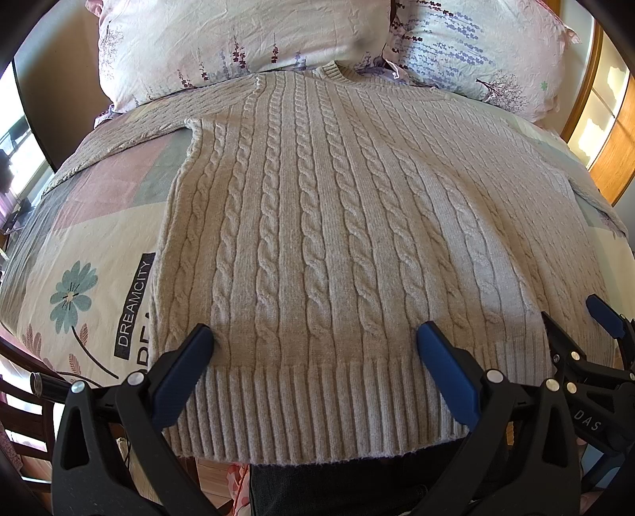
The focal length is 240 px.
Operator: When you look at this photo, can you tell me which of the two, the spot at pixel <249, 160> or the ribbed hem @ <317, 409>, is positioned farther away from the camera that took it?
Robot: The spot at pixel <249, 160>.
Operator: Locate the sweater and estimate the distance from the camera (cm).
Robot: <337, 218>, 13.5 centimeters
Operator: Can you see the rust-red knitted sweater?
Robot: No.
